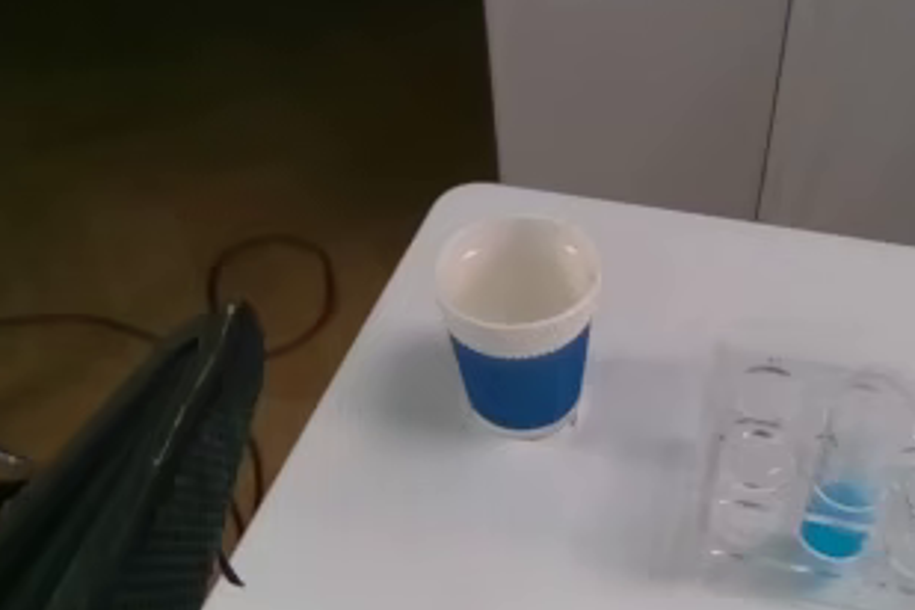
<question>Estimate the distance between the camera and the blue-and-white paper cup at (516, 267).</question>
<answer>approximately 45.7 cm</answer>
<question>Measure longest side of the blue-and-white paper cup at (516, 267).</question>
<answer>approximately 10.8 cm</answer>
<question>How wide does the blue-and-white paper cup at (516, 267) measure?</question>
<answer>approximately 6.3 cm</answer>
